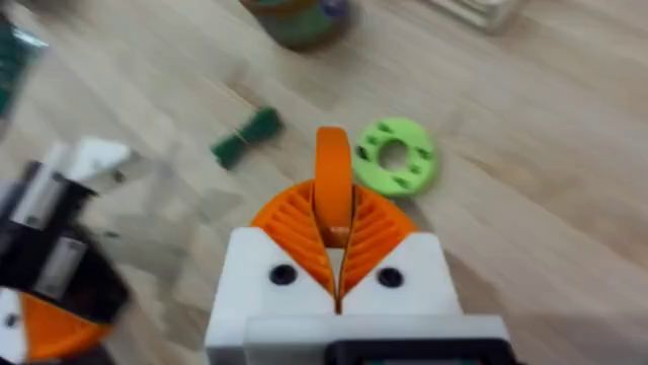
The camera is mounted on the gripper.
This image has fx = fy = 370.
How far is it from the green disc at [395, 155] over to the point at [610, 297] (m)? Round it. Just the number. 0.23
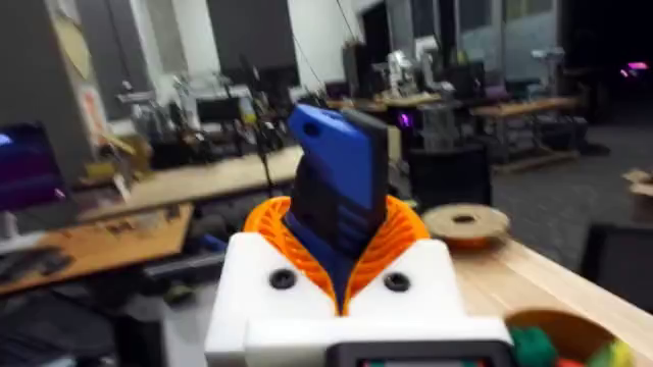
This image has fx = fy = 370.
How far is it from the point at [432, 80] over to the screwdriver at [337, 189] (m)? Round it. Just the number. 4.53
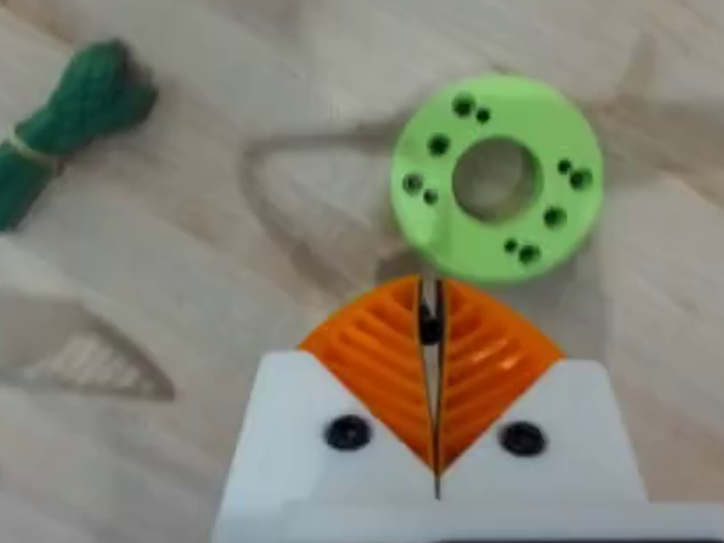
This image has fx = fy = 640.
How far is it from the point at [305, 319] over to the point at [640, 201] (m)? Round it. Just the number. 0.16
